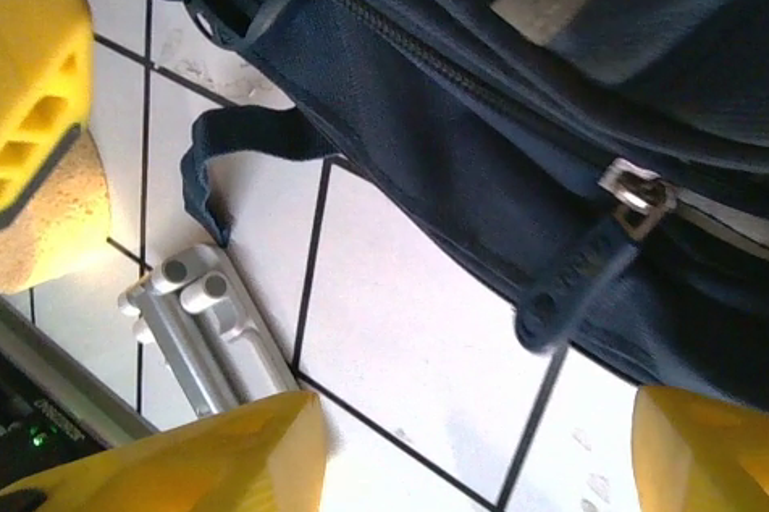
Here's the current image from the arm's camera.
Towing the zipper @ (556, 301) and the dark strap @ (238, 130) away from the lens together, is the dark strap @ (238, 130) the trailing one? Format: JSON
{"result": "no"}
Which way does the zipper @ (556, 301) slide in the picture if it's pulled away from the dark strap @ (238, 130), left or right? Format: JSON
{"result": "right"}
If the zipper @ (556, 301) is handed over to where the dark strap @ (238, 130) sits, which way does it travel in the image, left or right? Format: JSON
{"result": "left"}
If I tell someone to run a cable straight from the camera to one object, which needs less cable, the zipper @ (556, 301) or the dark strap @ (238, 130)? Format: JSON
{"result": "the zipper"}
